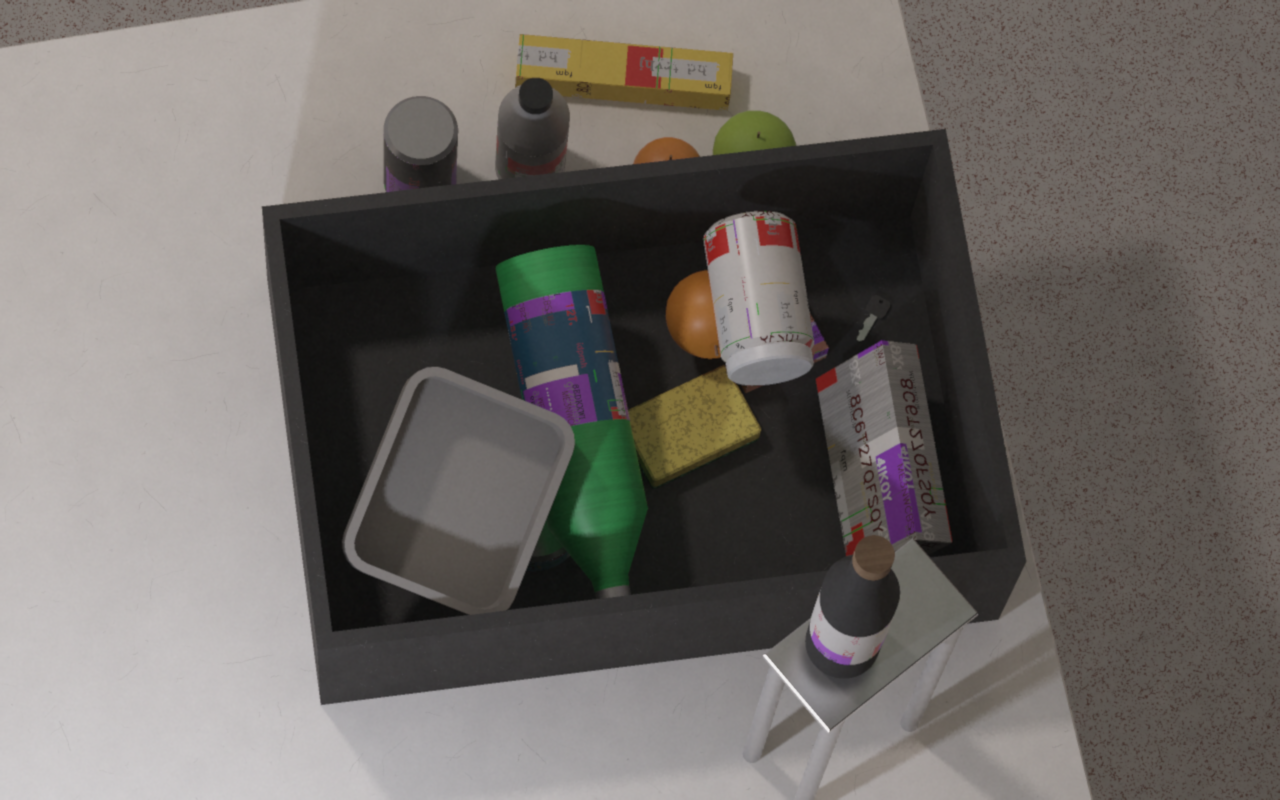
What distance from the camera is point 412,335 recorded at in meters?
3.69

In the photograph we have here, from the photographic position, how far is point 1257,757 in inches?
168.18

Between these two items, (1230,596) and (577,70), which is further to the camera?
(1230,596)

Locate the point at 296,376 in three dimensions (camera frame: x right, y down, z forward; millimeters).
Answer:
(-291, -20, 3494)

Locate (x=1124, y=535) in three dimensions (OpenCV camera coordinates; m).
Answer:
(0.510, 0.143, 4.346)

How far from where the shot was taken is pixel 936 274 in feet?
12.00

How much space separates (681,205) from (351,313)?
31.3 centimetres

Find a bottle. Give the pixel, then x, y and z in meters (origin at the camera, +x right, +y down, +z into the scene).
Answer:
[532, 131], at (-0.095, -0.236, 3.626)

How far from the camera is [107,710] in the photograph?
3560 millimetres

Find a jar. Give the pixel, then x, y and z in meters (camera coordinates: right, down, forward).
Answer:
(759,298), at (0.102, -0.087, 3.534)

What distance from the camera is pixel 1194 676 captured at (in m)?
4.30

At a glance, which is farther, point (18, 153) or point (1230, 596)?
point (1230, 596)

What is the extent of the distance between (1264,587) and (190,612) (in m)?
1.28

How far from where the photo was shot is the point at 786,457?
12.046ft

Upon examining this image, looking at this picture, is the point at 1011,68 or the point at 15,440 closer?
the point at 15,440

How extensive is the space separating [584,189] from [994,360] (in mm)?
940

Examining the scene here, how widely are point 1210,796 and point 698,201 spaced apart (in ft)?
3.28

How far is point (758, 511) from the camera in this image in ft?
11.98

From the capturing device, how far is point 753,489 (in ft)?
12.01
